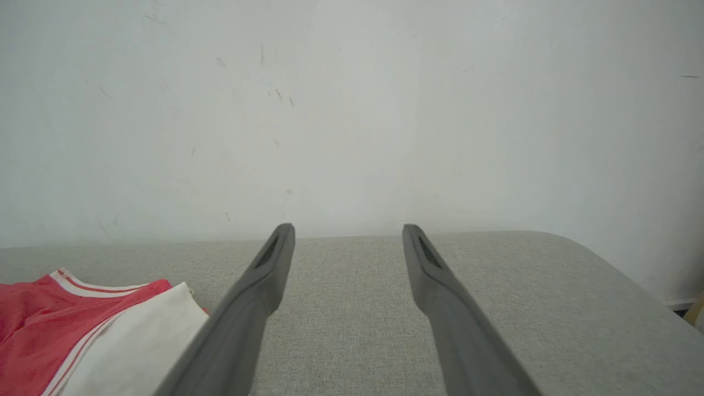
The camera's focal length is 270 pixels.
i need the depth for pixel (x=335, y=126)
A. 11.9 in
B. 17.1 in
B. 17.1 in
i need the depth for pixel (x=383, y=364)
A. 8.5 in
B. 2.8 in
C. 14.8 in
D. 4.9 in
A. 8.5 in
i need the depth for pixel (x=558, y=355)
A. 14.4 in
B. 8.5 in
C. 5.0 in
B. 8.5 in
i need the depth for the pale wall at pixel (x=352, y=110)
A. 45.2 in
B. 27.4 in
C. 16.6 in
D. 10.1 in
C. 16.6 in
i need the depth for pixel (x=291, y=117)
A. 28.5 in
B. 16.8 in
B. 16.8 in
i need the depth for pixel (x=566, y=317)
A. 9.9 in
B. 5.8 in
A. 9.9 in
